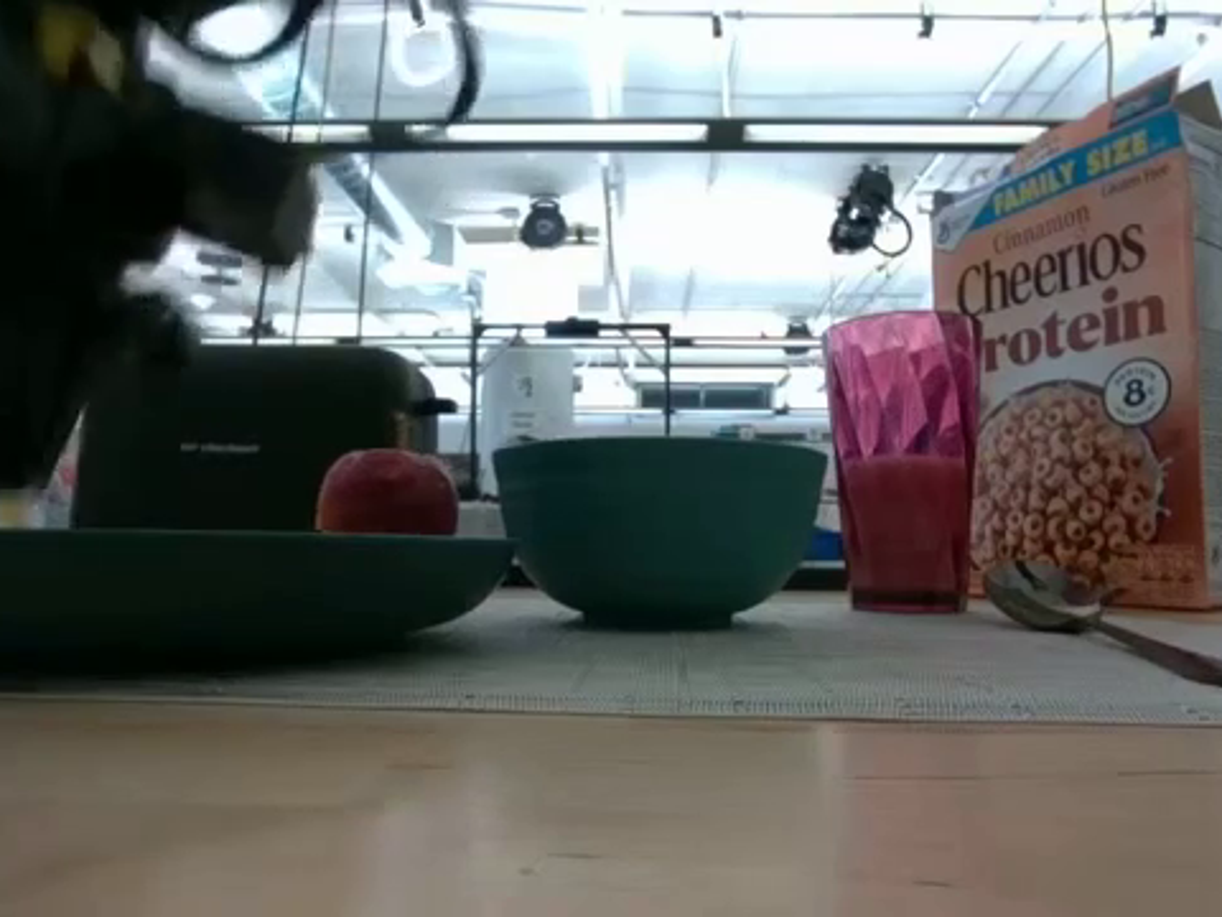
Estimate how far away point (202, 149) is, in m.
0.263
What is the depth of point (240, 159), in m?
0.265
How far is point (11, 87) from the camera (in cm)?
19.4
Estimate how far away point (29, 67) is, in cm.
20.3
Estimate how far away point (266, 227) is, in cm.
27.0
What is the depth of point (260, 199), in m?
0.266
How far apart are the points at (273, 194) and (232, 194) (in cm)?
1.3
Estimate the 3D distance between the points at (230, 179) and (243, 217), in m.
0.014
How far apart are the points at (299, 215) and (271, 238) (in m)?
0.020
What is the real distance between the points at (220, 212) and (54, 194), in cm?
4.7
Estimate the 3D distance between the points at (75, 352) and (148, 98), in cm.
8.6
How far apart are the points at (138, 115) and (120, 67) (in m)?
0.027
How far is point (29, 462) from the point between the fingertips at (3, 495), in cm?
1.3
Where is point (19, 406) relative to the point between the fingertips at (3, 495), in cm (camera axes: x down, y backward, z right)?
-2.6, 0.6, 0.9
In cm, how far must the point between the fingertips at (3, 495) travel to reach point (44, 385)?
3.4
